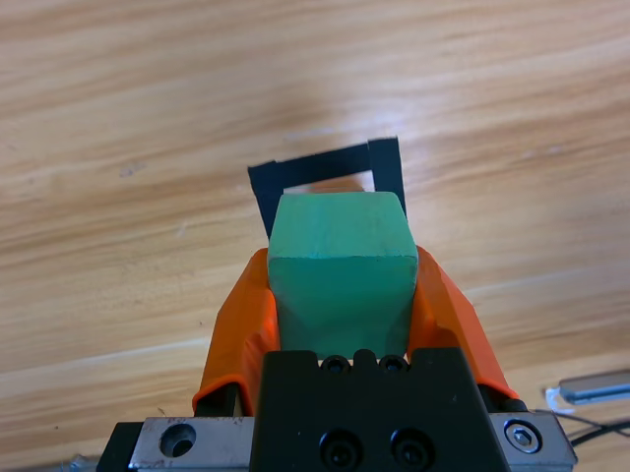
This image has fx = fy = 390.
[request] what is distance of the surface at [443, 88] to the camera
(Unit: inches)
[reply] 9.6 in
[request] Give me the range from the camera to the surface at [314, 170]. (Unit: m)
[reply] 0.264 m
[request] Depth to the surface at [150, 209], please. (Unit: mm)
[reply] 274 mm
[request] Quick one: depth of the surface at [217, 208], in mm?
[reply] 274 mm
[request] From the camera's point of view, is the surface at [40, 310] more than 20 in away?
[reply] Nope
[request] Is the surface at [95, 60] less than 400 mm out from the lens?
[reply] Yep
